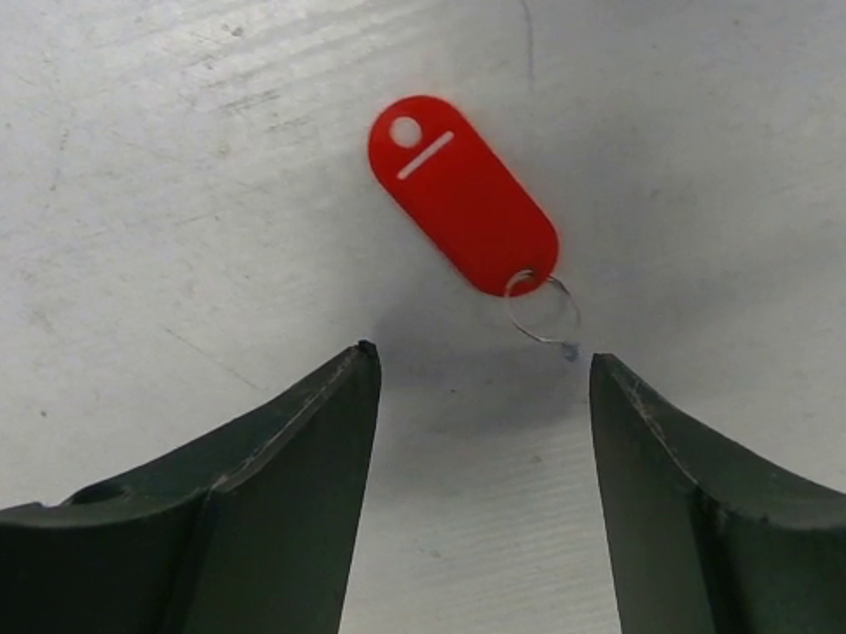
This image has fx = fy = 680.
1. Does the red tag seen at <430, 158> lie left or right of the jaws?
Left.
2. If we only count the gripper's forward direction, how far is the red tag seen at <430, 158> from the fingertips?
Roughly 2.7 cm.
